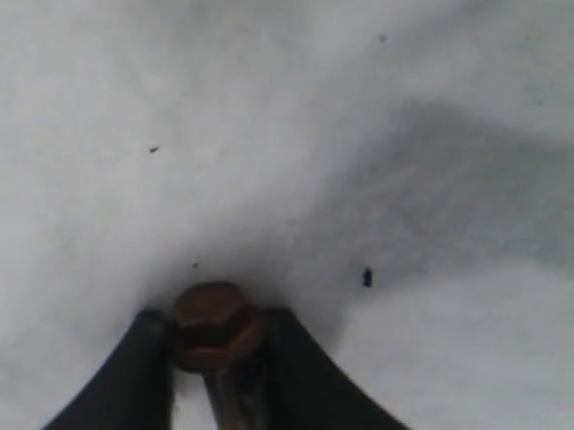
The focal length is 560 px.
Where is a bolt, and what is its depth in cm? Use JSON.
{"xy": [220, 326], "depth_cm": 10.7}
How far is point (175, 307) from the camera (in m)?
0.12
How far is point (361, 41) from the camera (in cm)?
9.9
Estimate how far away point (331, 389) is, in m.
0.08
